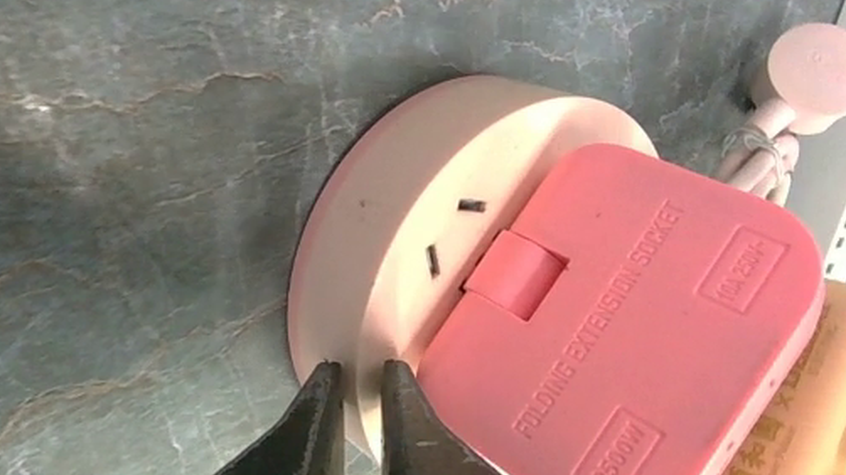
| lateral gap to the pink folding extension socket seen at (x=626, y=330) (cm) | 5.0 to the right |
